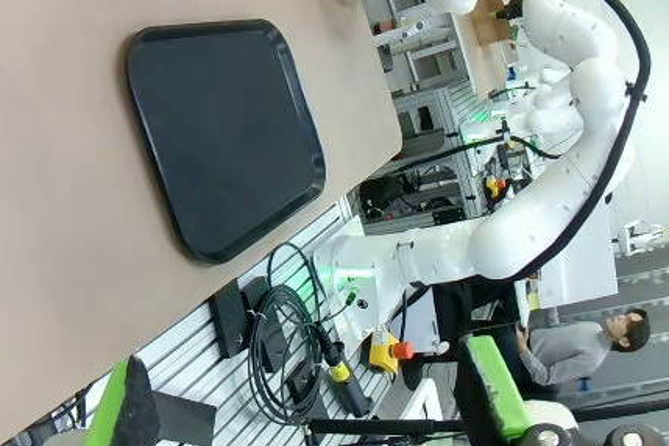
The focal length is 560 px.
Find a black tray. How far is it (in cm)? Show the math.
Location: (215, 86)
Endpoints: (195, 26), (263, 235)
Size in the image = sqrt((263 - 195)^2 + (235 - 26)^2) = 220 px
Actual size: about 26.6 cm
Depth = focal length * actual size / size in the image = 560 * 26.6 / 220 = 67.7 cm
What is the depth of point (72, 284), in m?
0.46
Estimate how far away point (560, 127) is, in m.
2.19
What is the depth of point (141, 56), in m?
0.57
